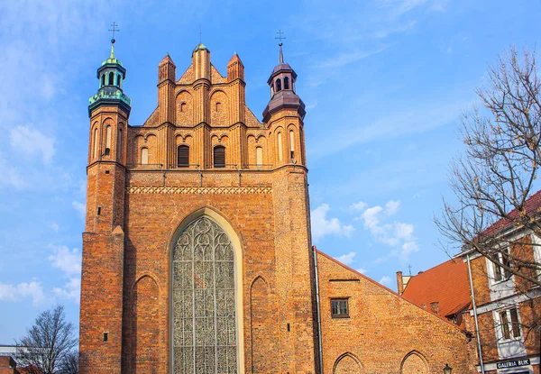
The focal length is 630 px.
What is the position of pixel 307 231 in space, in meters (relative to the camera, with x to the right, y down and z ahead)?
(1.41, 1.66, 23.80)

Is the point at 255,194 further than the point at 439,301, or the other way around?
the point at 439,301

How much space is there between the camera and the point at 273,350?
2275 cm

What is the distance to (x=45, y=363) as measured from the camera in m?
32.2

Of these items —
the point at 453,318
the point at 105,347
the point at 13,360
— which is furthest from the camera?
the point at 13,360

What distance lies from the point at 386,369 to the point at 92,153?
13.7m

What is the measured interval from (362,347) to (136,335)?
8.07 meters

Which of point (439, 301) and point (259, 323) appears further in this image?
point (439, 301)

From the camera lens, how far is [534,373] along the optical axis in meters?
20.8

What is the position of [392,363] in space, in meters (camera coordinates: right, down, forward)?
(4.41, 6.38, 22.88)

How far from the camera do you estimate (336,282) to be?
23719mm

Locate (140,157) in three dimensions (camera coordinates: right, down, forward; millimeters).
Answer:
(-5167, -1180, 25109)

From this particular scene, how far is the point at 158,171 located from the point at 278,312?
7.10 meters

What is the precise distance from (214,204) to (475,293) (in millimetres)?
10588

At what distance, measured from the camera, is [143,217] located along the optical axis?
78.5 feet

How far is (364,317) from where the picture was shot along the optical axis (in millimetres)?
23328

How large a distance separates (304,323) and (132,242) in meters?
6.96

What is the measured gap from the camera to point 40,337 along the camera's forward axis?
33.4 metres

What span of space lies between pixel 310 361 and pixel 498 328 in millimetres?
6884

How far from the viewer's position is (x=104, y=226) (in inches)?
905

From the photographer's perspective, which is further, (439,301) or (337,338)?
(439,301)

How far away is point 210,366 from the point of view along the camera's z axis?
74.4 ft

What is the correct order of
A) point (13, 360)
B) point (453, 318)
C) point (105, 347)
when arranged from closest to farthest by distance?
point (105, 347)
point (453, 318)
point (13, 360)
